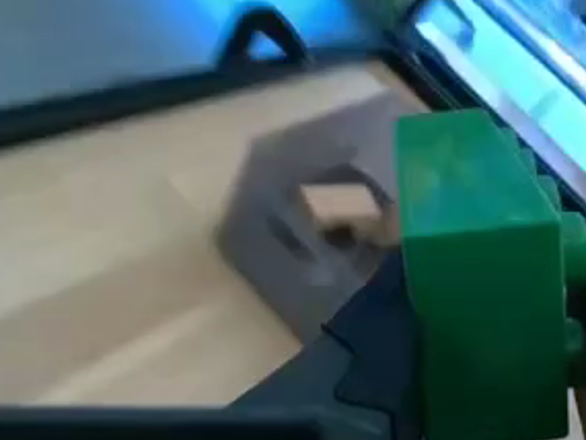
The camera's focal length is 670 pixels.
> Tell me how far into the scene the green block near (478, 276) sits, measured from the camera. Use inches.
About 3.2 inches from the camera.
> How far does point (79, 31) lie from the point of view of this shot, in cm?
I'd estimate 192.8 centimeters.
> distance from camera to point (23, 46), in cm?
The depth is 180.7 centimeters.
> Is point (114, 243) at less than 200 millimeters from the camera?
no
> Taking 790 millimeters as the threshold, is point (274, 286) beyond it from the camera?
no
